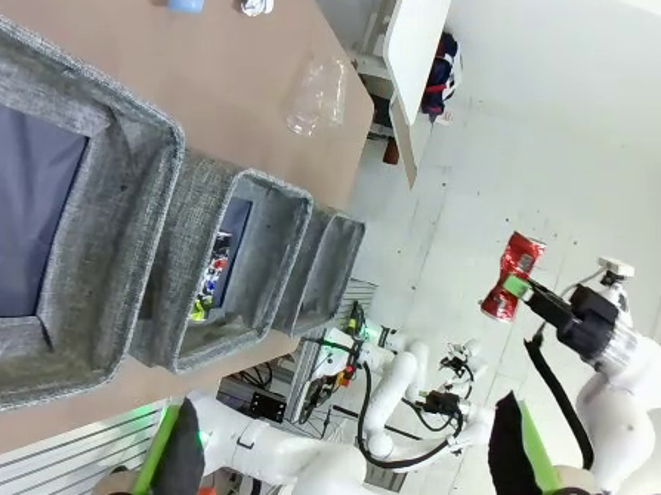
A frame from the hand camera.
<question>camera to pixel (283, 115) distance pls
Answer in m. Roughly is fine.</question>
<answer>0.76m</answer>
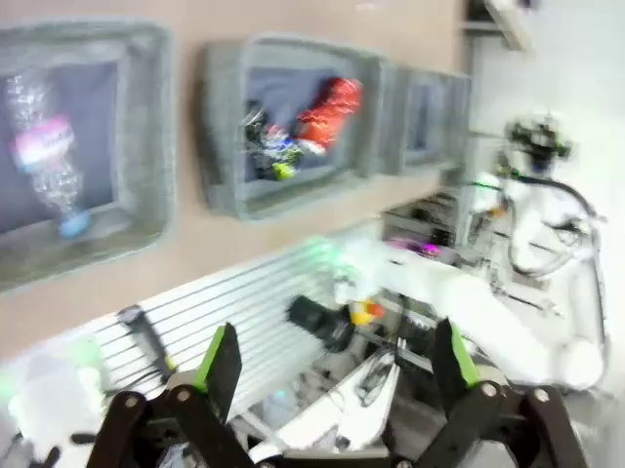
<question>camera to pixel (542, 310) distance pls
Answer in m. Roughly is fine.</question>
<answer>3.01m</answer>
